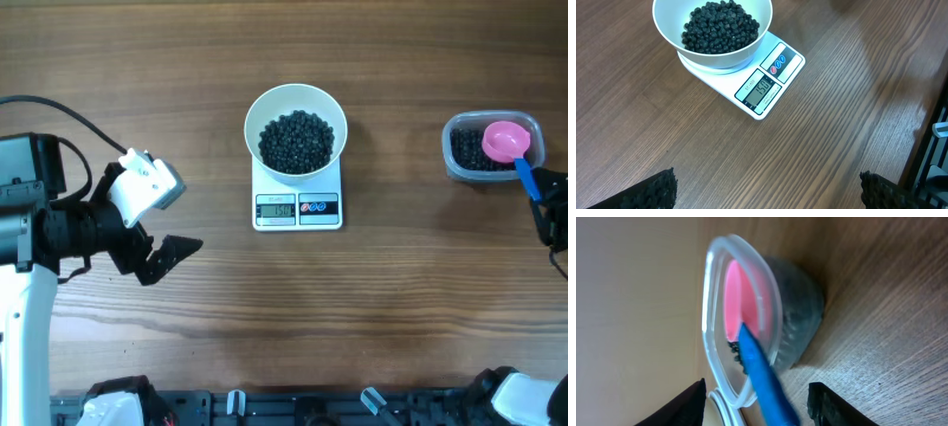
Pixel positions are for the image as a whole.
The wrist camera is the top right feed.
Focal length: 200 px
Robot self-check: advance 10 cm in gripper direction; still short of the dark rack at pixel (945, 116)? yep
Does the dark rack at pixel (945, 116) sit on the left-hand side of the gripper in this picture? nope
